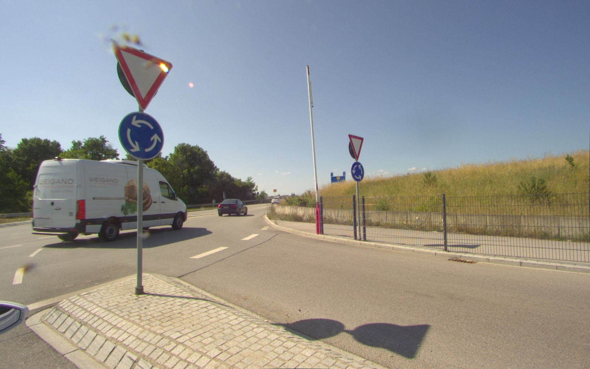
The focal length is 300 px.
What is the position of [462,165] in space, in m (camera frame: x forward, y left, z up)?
(21.90, -12.16, 1.69)

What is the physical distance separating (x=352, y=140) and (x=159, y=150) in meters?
6.00

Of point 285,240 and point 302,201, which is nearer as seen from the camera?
point 285,240

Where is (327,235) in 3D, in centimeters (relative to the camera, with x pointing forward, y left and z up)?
(1018, -107, -148)

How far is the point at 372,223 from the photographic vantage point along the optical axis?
14.1 metres

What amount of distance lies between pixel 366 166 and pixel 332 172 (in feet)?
209

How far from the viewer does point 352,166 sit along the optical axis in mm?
8856

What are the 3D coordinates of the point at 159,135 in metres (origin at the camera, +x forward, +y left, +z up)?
(4.05, 1.82, 0.70)

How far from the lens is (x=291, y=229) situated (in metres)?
12.1

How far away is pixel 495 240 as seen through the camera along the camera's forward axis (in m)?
9.47

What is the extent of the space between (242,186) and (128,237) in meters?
57.4

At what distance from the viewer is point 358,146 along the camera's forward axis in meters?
9.08

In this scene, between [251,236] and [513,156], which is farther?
[513,156]

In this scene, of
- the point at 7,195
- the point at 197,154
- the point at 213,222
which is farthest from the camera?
the point at 197,154

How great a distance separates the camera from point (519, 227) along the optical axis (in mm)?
10158

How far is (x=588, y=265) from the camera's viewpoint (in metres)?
5.57

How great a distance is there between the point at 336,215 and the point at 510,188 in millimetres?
8960

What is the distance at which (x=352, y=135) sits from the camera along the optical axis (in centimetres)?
885

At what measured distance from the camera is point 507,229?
1037 centimetres

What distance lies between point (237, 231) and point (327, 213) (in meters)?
5.78

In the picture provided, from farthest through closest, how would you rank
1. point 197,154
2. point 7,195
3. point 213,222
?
1. point 197,154
2. point 7,195
3. point 213,222

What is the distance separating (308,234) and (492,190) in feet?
38.2

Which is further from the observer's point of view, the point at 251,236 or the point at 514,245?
the point at 251,236
